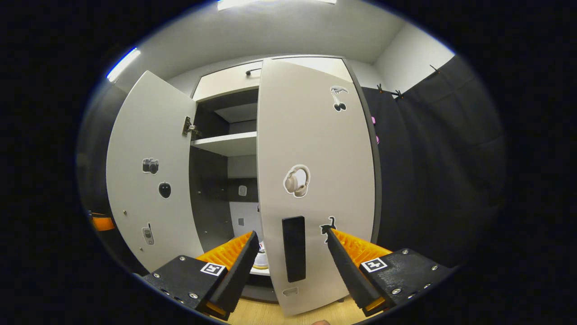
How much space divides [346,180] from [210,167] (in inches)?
18.15

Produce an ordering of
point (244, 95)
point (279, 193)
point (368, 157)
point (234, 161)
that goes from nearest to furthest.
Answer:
point (279, 193) → point (368, 157) → point (244, 95) → point (234, 161)

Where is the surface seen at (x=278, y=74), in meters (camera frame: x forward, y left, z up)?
(0.263, 0.024, 0.232)

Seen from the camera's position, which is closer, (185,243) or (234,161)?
(185,243)

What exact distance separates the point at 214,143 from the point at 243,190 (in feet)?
1.00

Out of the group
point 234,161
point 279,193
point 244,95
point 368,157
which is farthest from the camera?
point 234,161

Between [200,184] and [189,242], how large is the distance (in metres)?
0.22

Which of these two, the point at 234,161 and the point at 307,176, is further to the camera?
the point at 234,161

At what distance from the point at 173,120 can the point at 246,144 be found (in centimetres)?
24.1

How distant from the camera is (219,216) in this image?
0.50 meters

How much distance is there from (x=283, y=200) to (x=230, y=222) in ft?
1.56

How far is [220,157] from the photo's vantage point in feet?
1.83

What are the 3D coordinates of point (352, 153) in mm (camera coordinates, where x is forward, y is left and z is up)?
(291, -138, 30)

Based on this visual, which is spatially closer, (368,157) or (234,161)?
(368,157)

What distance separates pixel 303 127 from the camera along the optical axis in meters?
0.27

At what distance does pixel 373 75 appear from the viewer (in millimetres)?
1431

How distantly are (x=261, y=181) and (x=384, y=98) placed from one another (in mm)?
1158

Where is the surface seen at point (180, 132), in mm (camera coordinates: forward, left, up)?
(304, 301, 105)

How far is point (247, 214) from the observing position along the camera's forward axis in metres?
0.60

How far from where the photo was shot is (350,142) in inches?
11.49

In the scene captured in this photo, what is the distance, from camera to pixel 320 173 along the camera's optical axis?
0.27 meters

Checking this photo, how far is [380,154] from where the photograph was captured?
2.427 feet

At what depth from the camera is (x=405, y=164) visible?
71.1 cm
